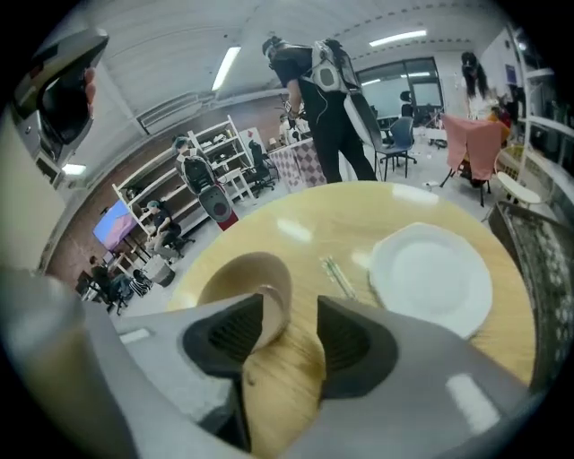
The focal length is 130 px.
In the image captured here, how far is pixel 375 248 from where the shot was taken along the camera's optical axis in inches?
6.44

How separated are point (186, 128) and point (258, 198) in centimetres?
265.4

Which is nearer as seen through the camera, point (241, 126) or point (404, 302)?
point (404, 302)

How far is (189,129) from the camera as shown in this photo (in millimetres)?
2425

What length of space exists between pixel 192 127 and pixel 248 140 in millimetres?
1514

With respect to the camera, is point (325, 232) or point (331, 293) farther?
point (325, 232)

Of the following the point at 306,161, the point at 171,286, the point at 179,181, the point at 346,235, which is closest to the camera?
the point at 346,235

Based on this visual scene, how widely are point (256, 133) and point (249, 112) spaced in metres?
1.05

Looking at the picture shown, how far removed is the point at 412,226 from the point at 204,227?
325.3 cm

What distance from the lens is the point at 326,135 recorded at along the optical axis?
2.709ft

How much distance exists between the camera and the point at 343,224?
22.6 cm

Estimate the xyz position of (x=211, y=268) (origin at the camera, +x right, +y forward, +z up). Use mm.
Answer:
(-173, 270, -88)

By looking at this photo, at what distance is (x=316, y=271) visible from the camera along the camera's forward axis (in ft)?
0.59

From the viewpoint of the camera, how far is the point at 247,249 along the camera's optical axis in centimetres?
27.3

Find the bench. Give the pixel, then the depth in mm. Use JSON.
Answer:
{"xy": [296, 216], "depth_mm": 300}

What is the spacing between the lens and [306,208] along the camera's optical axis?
31.0 cm

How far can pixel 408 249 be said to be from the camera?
14.3 cm

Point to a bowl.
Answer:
[249,281]

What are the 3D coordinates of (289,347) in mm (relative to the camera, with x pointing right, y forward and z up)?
(0, 117, -127)
